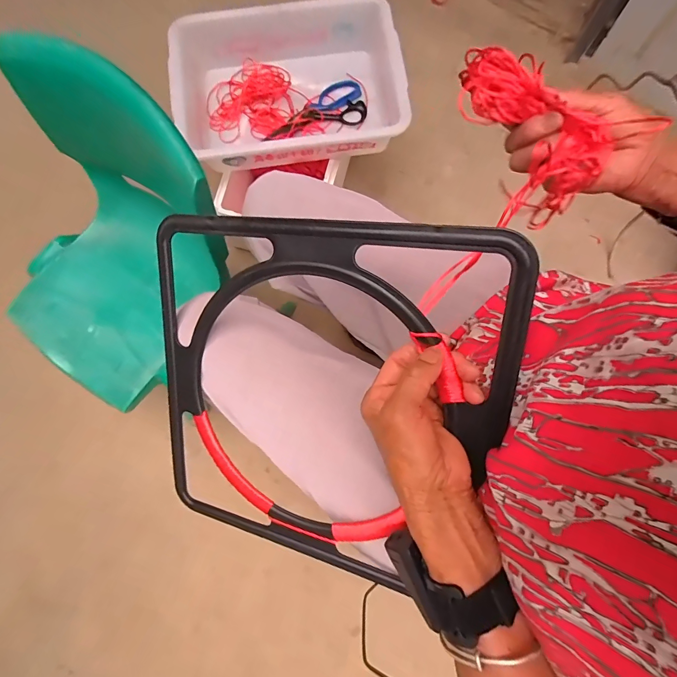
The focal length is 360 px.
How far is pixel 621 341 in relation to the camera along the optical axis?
7.90 inches

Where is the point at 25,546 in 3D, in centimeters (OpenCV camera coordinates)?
(-63.0, 41.9, 72.2)

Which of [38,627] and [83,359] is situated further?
[38,627]

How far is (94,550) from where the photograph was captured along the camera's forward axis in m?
0.721

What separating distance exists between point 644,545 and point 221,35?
0.950 metres

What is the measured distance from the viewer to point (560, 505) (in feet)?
0.628

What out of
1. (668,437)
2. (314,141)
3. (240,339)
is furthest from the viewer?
(314,141)

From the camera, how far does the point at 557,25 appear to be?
2.935 ft

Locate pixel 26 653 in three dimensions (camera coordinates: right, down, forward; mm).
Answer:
(-588, 593, 676)

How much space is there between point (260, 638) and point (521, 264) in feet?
2.658

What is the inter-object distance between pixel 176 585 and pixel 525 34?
4.975 feet

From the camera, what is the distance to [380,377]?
0.288 metres

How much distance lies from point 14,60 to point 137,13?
0.928 m

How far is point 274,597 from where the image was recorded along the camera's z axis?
69.7cm

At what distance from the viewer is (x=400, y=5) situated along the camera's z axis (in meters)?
1.016

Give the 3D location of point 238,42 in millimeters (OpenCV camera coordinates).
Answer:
(-202, -597, 724)

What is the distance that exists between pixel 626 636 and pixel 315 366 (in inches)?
11.21

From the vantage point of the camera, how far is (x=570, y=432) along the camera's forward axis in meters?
0.208

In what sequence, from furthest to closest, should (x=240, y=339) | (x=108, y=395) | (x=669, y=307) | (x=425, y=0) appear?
(x=425, y=0), (x=108, y=395), (x=240, y=339), (x=669, y=307)

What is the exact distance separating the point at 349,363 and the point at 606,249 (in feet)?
2.667

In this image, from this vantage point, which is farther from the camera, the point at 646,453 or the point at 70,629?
the point at 70,629

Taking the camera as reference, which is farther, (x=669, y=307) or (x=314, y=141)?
(x=314, y=141)

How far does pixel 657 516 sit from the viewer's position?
0.151 m
